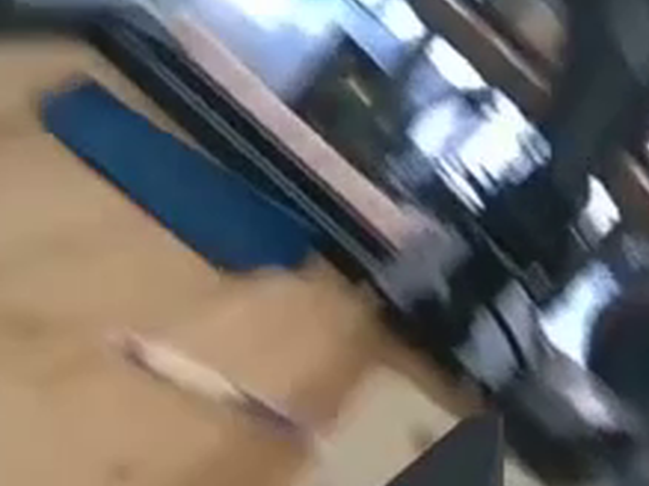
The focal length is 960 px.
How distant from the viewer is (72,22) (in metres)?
0.796

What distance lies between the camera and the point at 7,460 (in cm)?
45.2

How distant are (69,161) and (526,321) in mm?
346

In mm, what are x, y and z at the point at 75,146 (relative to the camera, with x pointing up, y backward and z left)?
(62, -680, 157)

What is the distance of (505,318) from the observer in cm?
74.7

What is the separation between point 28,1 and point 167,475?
41.4cm

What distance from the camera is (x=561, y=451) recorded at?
2.347 ft

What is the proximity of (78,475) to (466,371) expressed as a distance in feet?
1.173

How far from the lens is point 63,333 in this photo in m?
0.535

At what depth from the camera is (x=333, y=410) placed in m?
0.621

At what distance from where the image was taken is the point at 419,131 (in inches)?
112.94

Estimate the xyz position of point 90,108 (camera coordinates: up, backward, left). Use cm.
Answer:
(9.4, -73.0, 15.8)

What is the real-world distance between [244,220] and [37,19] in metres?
0.209

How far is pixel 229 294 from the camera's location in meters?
0.654

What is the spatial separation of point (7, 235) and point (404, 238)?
395 mm

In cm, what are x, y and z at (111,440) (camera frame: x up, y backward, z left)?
(-9.6, -49.4, 9.9)

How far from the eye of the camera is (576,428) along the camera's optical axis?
71.6 cm
